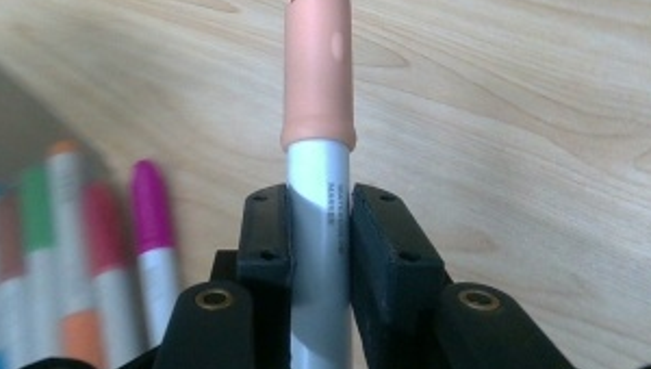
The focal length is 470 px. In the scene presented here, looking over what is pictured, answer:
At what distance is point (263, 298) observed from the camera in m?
0.08

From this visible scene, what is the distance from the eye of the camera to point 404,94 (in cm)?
22.3

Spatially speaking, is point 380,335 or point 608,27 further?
point 608,27

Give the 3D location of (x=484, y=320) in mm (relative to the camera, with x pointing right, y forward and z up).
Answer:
(23, 70, -20)

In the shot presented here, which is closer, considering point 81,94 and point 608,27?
point 608,27

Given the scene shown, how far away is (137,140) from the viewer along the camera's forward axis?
240 mm

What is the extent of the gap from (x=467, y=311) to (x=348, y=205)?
0.04m

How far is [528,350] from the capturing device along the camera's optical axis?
6.4cm

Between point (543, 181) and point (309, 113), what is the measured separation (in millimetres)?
135

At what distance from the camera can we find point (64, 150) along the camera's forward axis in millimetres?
222

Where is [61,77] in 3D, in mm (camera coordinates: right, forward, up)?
(-154, 263, 63)

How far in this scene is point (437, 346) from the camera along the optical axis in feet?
0.24

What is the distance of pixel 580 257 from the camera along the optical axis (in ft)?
0.62

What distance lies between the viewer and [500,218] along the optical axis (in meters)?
0.20

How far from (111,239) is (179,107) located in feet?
0.26

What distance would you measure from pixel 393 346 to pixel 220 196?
0.517 ft

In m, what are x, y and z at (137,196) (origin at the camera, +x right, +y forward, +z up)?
(-0.087, 0.211, -0.005)

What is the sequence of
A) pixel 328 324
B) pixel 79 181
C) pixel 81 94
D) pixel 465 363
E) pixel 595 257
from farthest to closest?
1. pixel 81 94
2. pixel 79 181
3. pixel 595 257
4. pixel 328 324
5. pixel 465 363

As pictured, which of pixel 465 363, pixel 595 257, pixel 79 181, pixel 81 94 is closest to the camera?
pixel 465 363

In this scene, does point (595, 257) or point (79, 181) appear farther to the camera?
point (79, 181)

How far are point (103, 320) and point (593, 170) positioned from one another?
8.28 inches

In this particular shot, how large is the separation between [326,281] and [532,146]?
0.476 feet

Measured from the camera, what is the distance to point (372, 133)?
0.22 m
